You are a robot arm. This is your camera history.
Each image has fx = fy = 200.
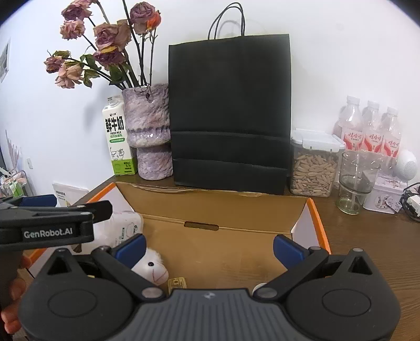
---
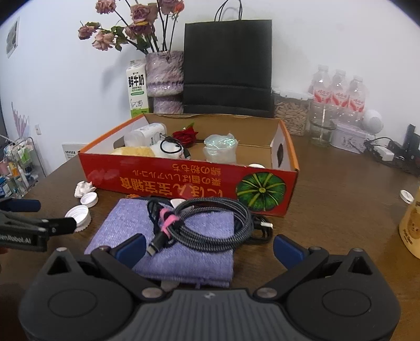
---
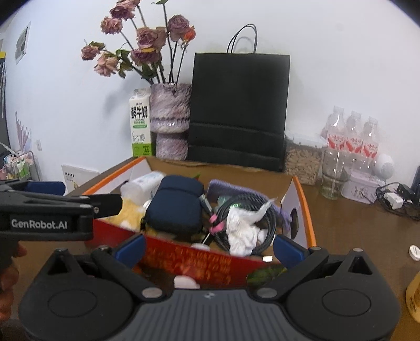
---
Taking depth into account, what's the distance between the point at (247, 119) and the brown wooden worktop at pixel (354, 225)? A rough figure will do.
about 14 inches
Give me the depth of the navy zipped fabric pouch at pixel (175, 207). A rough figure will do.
about 10 inches
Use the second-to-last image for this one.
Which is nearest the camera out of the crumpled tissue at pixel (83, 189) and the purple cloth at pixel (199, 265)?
the purple cloth
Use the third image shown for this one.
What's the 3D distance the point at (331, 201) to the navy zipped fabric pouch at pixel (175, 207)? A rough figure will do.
about 15 inches
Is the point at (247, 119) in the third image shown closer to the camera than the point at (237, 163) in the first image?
nope
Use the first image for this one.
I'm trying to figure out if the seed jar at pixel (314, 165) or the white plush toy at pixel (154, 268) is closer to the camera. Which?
the white plush toy
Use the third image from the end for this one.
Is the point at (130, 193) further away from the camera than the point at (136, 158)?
nope
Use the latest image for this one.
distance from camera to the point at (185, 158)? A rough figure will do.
about 24 inches
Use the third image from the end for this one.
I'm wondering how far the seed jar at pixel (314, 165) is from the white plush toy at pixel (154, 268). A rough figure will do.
about 13 inches
